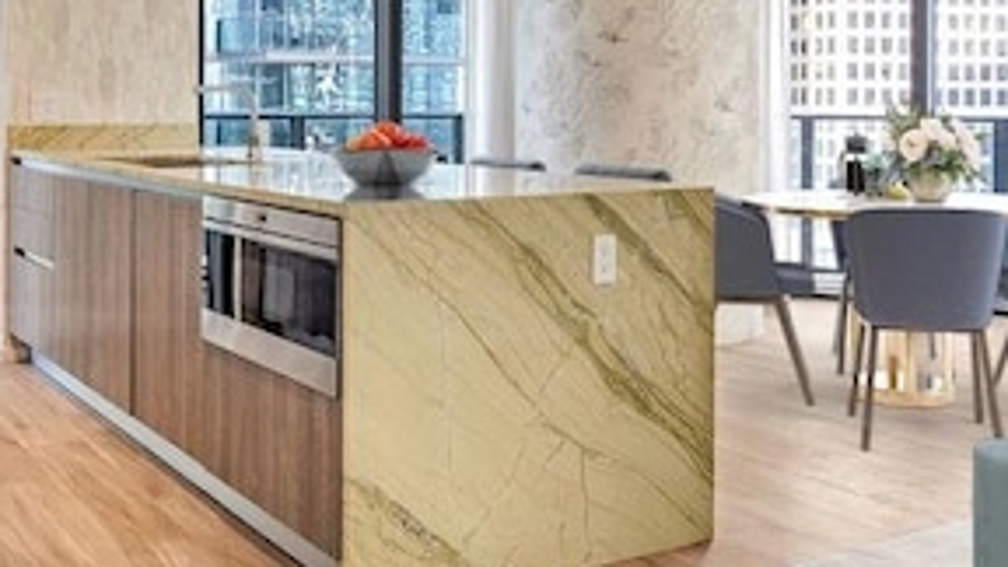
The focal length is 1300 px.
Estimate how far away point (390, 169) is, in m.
3.312
